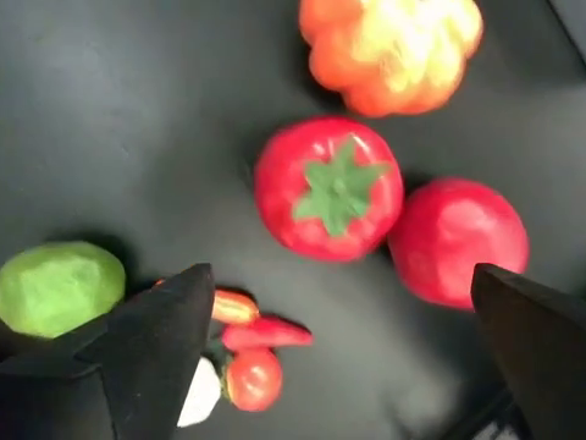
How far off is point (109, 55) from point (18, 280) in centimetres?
11.6

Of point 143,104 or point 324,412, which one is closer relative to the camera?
point 143,104

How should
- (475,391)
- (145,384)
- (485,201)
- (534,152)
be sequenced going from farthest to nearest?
(475,391), (534,152), (485,201), (145,384)

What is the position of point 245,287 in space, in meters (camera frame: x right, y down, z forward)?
(-0.027, 0.040, 0.241)

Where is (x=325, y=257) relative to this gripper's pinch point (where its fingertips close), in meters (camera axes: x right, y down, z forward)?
(-0.002, -0.001, 0.078)

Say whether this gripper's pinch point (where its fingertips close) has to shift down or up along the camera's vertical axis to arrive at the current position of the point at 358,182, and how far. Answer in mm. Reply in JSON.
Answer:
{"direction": "up", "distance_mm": 34}

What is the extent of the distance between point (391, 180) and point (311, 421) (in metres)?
0.179

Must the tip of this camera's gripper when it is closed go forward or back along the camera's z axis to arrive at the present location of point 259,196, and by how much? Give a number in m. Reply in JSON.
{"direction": "forward", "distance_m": 0.080}

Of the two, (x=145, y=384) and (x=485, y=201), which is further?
(x=485, y=201)

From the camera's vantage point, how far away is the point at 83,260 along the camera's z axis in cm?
19.8

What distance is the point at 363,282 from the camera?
249 mm

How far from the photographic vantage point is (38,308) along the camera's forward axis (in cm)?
19.0

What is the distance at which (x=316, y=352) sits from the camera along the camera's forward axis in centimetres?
25.5

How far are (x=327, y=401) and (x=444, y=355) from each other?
8.5cm

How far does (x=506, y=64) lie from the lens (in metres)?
0.232

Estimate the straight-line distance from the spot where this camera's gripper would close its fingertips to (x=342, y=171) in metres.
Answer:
0.072

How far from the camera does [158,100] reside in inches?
8.47

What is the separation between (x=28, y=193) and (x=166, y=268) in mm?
80

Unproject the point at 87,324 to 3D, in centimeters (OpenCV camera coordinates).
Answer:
(-3.7, 1.9, 7.5)

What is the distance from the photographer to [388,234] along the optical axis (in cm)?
22.1

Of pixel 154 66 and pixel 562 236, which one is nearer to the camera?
pixel 154 66

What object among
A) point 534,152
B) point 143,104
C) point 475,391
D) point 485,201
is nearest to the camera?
point 485,201

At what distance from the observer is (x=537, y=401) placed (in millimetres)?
80

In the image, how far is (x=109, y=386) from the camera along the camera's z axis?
63 millimetres

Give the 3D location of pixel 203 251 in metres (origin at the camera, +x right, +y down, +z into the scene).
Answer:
(-0.051, 0.018, 0.234)

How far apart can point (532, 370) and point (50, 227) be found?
0.230 meters

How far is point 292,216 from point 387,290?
0.108 meters
